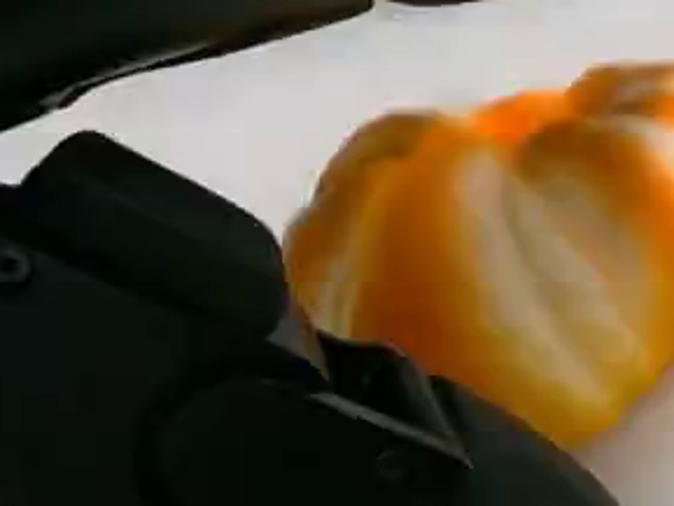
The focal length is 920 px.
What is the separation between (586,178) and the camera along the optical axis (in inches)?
6.50

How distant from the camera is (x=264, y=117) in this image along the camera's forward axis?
0.319 m

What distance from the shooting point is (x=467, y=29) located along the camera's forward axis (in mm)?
287

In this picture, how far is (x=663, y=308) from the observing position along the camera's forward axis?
0.533ft

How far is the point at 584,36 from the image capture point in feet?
0.841

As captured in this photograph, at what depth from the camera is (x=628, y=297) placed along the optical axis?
0.530ft

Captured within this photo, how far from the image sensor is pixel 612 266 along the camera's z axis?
162 millimetres

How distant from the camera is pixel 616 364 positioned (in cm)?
16.1

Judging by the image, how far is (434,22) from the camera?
0.985 ft
